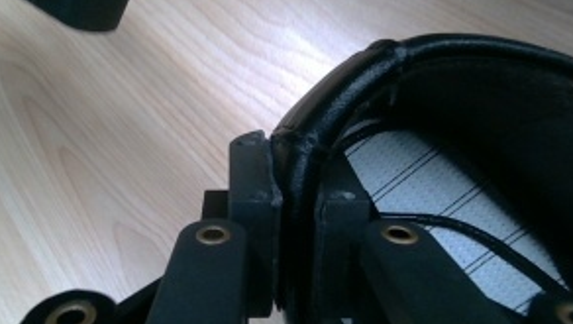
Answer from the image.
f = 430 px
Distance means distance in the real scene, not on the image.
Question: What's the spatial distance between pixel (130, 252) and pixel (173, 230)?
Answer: 2.5 centimeters.

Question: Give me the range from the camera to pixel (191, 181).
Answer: 20.3 centimeters.

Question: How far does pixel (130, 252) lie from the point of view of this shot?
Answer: 20.1 centimeters.

